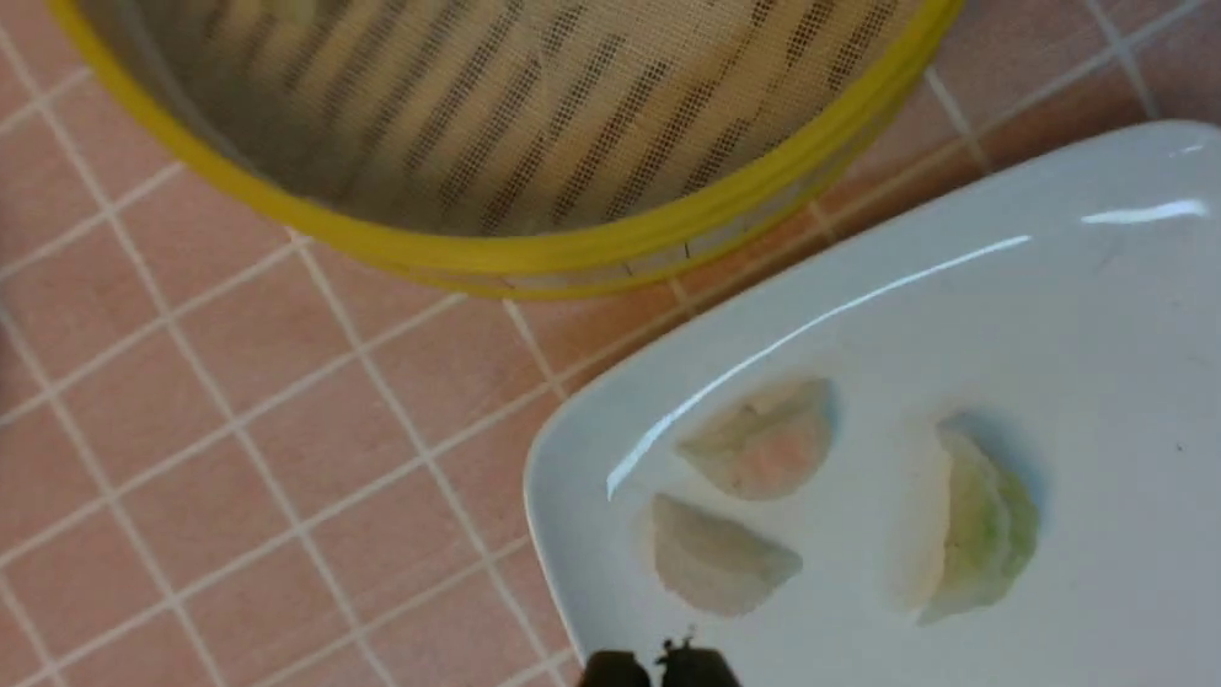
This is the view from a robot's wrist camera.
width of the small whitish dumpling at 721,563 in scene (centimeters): 3
